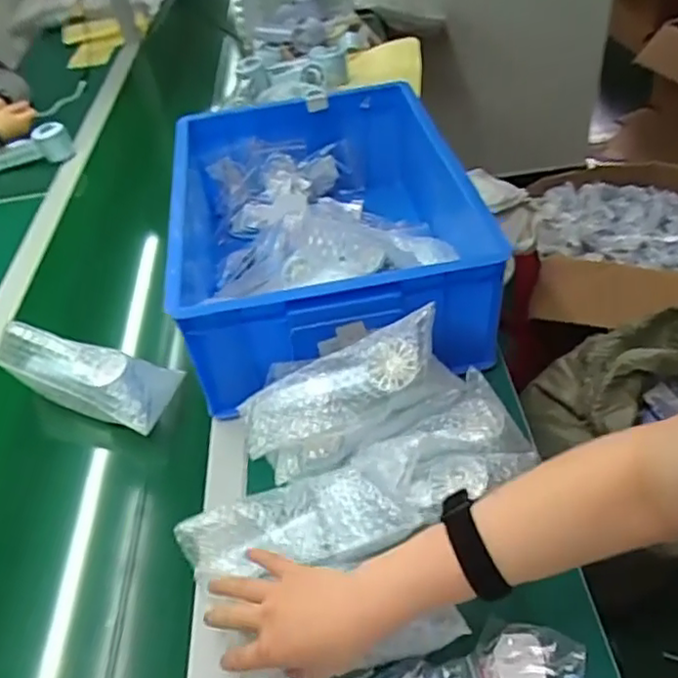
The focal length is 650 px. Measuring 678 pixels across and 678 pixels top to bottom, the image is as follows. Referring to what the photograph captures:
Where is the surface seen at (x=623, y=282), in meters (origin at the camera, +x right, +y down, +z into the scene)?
(0.587, -0.116, 1.334)

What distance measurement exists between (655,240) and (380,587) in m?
1.278

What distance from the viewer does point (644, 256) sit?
1.419 m

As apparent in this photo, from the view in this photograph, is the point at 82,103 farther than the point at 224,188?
Yes

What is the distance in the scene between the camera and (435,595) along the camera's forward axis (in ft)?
1.405

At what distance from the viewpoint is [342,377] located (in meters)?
0.610

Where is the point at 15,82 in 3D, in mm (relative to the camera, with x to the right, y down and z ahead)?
(-702, -556, 1403)

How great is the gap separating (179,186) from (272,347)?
0.334m

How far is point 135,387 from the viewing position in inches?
28.10

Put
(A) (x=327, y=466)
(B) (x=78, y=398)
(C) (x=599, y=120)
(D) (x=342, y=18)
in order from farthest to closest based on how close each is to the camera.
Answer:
1. (C) (x=599, y=120)
2. (D) (x=342, y=18)
3. (B) (x=78, y=398)
4. (A) (x=327, y=466)

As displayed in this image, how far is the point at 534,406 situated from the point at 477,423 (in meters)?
0.521

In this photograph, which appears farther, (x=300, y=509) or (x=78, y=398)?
(x=78, y=398)

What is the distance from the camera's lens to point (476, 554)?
1.410 feet

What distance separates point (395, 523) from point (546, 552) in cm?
12.7

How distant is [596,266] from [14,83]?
131.9 cm

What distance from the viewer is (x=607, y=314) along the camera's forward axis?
1.346 metres

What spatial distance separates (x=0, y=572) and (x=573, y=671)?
0.729m

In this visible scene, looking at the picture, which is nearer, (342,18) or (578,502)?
(578,502)

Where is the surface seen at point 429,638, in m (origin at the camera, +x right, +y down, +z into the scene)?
(0.067, 0.223, 0.482)

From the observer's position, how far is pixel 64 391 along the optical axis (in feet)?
2.375

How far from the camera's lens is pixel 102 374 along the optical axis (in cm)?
71.7

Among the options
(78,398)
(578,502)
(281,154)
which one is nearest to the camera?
(578,502)

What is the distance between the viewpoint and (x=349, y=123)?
37.74 inches
